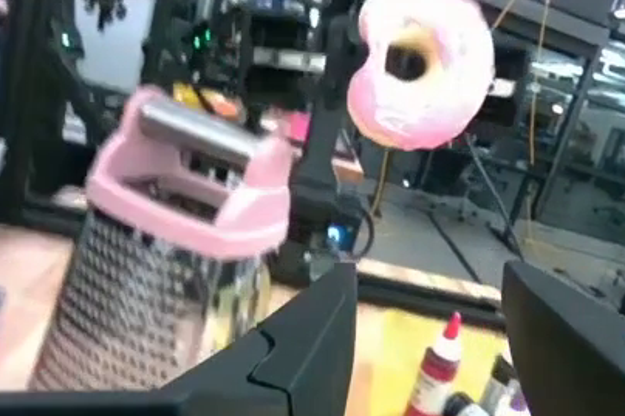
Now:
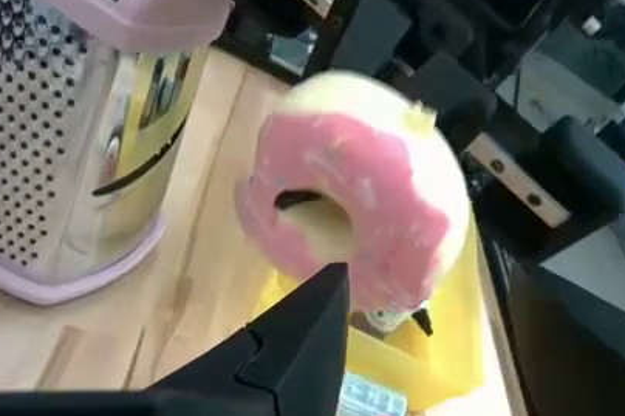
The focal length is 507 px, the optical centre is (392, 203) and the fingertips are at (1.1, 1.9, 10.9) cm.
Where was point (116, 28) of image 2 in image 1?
[216, 242]
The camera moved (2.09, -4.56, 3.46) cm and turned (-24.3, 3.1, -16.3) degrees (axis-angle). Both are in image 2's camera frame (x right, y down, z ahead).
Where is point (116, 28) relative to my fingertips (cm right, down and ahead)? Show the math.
Match in image 1: (216, 242)
Lens distortion: small
Without the rotation = (216, 242) rotated by (24.3, -3.1, 16.3) degrees = (197, -42)
Shift in x = 197 - 116 = 81 px
Pixels from centre = 197 - 392 = -195 px
Depth = (focal length * move right - pixels from centre * move ahead) / shift = (507 * 2.09 - (-195) * 3.46) / 81 = (1059.63 - (-674.7)) / 81 = 1734.33 / 81 = 21.4 cm
Right of the camera = (x - centre x) * depth / focal length = (116 - 392) * 21.4 / 507 = -11.6 cm
Down from the camera = (y - centre y) * depth / focal length = (28 - 203) * 21.4 / 507 = -7.4 cm
Offset = (right, down, depth) - fingertips = (-11.6, -7.4, 21.4) - (1.1, 1.9, 10.9) = (-12.7, -9.3, 10.5) cm
Between the fingers? no
